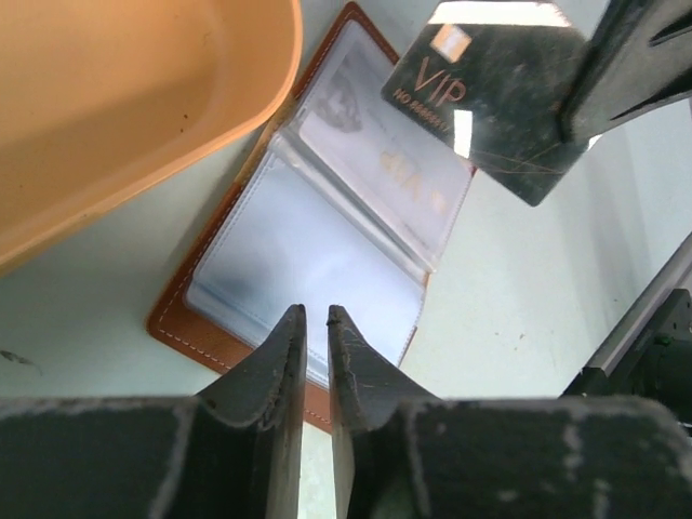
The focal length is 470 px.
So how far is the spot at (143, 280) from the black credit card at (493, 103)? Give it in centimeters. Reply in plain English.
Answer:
~13.2 cm
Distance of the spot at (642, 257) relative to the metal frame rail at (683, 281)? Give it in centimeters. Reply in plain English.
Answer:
~9.0 cm
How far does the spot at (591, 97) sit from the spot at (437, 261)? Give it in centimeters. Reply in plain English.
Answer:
The distance is about 8.7 cm.
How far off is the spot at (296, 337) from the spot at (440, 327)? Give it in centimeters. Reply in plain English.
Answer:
approx 13.2 cm
